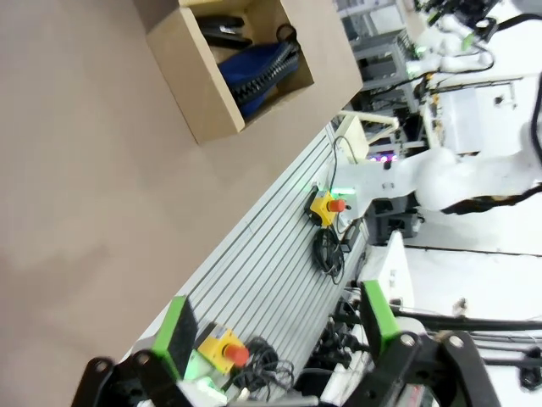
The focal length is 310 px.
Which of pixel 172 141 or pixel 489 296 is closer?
pixel 172 141

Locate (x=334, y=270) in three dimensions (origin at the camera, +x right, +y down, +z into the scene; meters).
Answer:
(0.198, 0.198, 0.947)

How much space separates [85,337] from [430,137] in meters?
2.698

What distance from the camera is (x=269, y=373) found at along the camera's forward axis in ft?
2.319

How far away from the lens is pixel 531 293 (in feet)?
6.497

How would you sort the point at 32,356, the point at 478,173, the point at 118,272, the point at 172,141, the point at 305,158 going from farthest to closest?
the point at 305,158
the point at 478,173
the point at 172,141
the point at 118,272
the point at 32,356

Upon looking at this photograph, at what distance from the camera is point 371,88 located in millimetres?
2537

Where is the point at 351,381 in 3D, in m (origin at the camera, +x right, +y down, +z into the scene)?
(0.276, 0.592, 0.917)

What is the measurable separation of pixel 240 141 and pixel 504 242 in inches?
122.85

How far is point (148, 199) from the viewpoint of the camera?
0.369m

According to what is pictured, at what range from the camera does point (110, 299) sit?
0.322 metres

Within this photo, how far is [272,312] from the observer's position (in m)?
0.767

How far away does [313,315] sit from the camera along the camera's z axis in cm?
91.6

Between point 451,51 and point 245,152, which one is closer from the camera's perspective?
point 245,152

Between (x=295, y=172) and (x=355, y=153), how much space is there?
58.0 centimetres

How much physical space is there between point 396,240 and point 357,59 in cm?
162.1

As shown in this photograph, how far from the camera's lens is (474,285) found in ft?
7.787

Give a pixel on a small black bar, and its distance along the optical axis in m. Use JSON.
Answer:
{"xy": [222, 35], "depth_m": 0.433}
